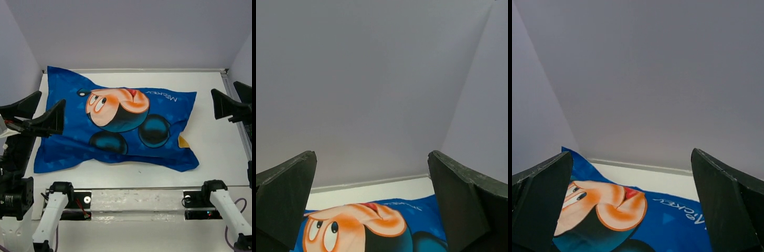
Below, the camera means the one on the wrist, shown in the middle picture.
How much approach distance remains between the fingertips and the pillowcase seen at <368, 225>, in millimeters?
52 mm

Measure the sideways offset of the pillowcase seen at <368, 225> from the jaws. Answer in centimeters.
2.3 cm to the left

